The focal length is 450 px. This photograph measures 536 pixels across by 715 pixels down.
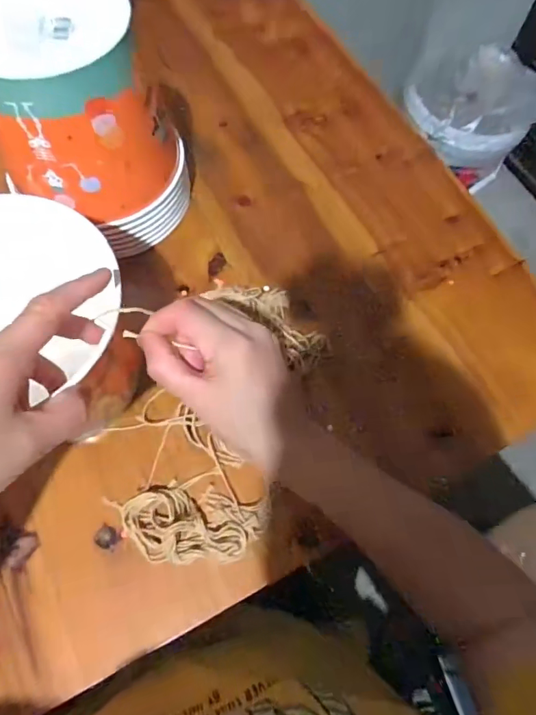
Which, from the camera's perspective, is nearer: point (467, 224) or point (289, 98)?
point (467, 224)

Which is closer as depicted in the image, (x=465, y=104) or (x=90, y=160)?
(x=90, y=160)

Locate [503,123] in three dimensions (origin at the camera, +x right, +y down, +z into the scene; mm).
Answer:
(556, -559, 1017)

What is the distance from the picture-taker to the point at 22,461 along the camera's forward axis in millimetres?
228

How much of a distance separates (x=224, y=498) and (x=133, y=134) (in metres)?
0.306

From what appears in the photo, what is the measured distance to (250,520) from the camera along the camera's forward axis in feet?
1.202

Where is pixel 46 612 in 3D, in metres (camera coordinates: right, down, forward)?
(-0.165, 0.188, 0.351)

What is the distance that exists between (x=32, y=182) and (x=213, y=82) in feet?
0.984

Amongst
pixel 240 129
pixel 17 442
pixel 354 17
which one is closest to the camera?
pixel 17 442

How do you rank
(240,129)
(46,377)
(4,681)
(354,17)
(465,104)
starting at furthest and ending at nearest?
(354,17)
(465,104)
(240,129)
(4,681)
(46,377)

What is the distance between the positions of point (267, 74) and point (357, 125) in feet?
0.488

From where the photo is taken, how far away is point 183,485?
14.98 inches

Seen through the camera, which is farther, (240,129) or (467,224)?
(240,129)

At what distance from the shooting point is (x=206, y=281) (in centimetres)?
44.9

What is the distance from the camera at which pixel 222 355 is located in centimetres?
26.7

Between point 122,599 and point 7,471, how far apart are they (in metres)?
0.186

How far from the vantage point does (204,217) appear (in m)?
0.477

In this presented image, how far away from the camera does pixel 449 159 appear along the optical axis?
3.531 ft

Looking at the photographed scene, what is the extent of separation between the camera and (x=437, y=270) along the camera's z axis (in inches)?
17.94

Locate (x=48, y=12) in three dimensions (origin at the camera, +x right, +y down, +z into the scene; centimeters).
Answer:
(-16.4, -25.9, 32.4)

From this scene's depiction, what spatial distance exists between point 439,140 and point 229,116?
699mm

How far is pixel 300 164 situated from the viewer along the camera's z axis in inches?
20.35

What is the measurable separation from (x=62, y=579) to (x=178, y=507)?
0.101 metres
